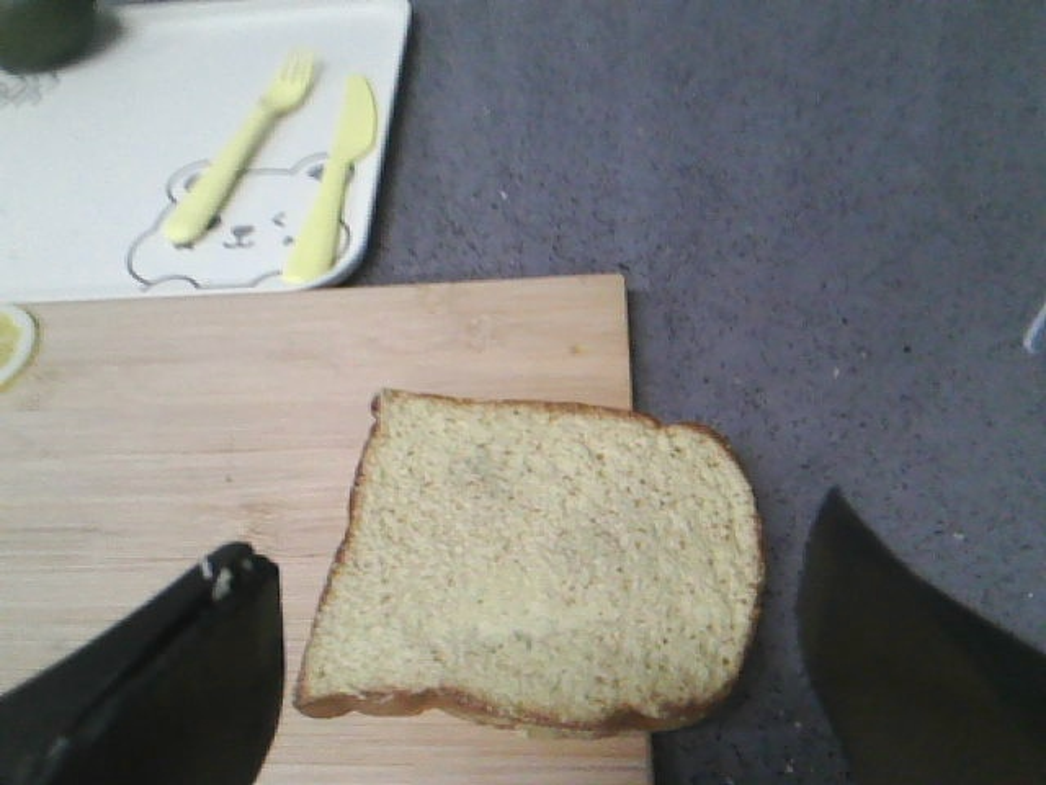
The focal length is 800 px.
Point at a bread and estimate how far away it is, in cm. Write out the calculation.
Position in the image: (535, 565)
Opposite edges: (336, 552), (760, 584)
Span in pixels = √((760 - 336)² + (584 - 552)²) = 425 px
Physical span ≈ 14.2 cm
Depth = focal length · physical span / span in pixels = 800 · 14.2 / 425 = 26.7 cm
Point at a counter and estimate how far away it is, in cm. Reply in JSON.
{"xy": [785, 215], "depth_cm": 38.6}
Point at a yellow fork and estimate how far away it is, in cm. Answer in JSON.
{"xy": [237, 148], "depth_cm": 43.8}
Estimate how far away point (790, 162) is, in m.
0.405
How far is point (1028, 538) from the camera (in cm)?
28.8
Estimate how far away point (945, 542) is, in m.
0.290
